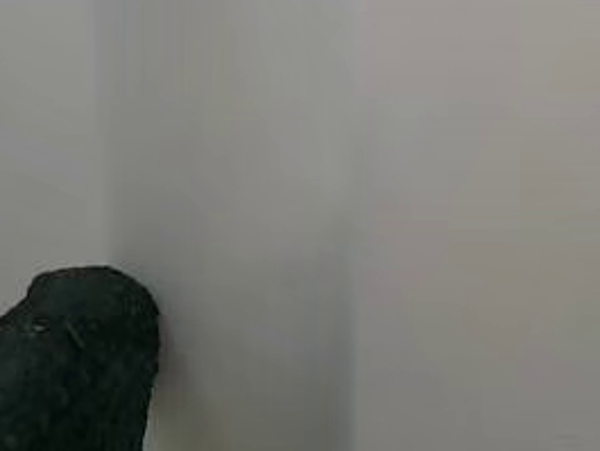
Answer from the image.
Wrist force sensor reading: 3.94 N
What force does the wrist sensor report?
The wrist sensor reports a force of 3.94 N.

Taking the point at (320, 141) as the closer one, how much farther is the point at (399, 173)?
approx. 48.7 centimetres

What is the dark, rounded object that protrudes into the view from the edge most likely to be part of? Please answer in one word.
Gripper

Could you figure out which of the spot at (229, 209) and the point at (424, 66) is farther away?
the point at (424, 66)

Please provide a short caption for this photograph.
Dark rounded shape against blurry grey surfaces

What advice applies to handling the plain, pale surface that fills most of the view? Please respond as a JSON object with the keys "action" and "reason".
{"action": "avoid contact", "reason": "no loose object or clear place to grip is visible on it"}

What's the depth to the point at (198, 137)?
approx. 9.8 centimetres

